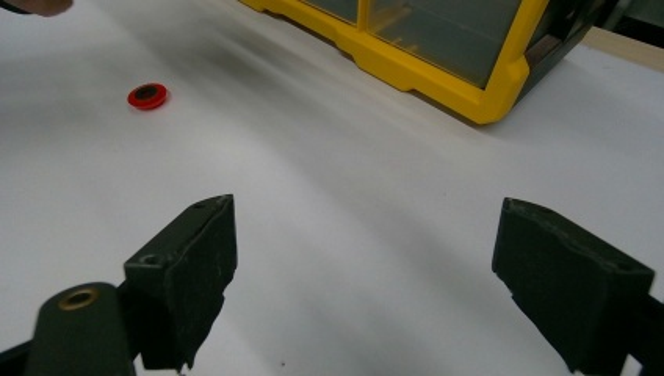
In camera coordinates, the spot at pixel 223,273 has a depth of 8.7 cm.
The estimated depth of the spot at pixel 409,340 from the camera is 16.1 cm.
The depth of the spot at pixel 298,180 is 22.0 cm.
